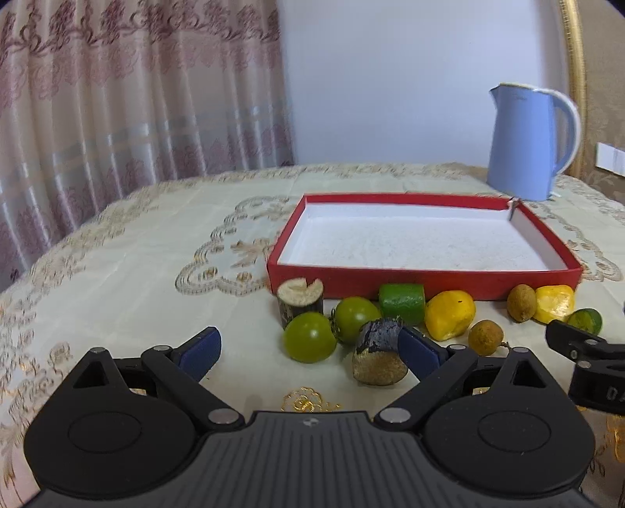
Along the viewing direction, how far away is the spot at pixel (133, 267)?
In this image, the depth of the spot at pixel (133, 267) is roughly 32.9 cm.
What's the depth to the spot at pixel (470, 397)?
Judging by eye, the spot at pixel (470, 397) is 6.1 cm from the camera.
dist the spot at pixel (178, 128) to the spot at pixel (435, 249)?
The spot at pixel (435, 249) lies at a distance from the spot at pixel (178, 128) of about 96.5 cm.
Next, the distance between the spot at pixel (133, 267) and the spot at pixel (470, 397).
A string stretched from the spot at pixel (133, 267) to the spot at pixel (470, 397) would measure 38.1 cm.
Report the depth value at the spot at pixel (293, 367).
In camera coordinates, the spot at pixel (293, 367) has a depth of 18.9 cm.
